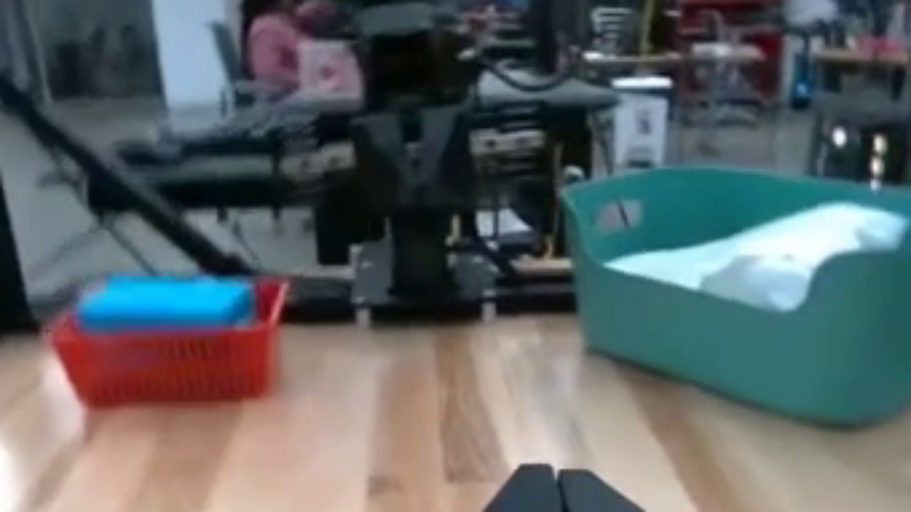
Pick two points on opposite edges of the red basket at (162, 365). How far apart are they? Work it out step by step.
True span ~ 14.5 cm
Edge pixels: (66, 370), (278, 334)
Span in the image = sqrt((278 - 66)**2 + (370 - 334)**2) = 215 px
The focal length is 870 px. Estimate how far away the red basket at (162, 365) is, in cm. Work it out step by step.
Depth = focal length * true span / span in the image = 870 * 14.5 / 215 = 58.7 cm
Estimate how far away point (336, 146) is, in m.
0.574
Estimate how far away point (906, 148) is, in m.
4.885
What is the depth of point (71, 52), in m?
4.485
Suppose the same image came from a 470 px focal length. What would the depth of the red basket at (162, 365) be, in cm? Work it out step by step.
Depth = focal length * true span / span in the image = 470 * 14.5 / 215 = 31.7 cm
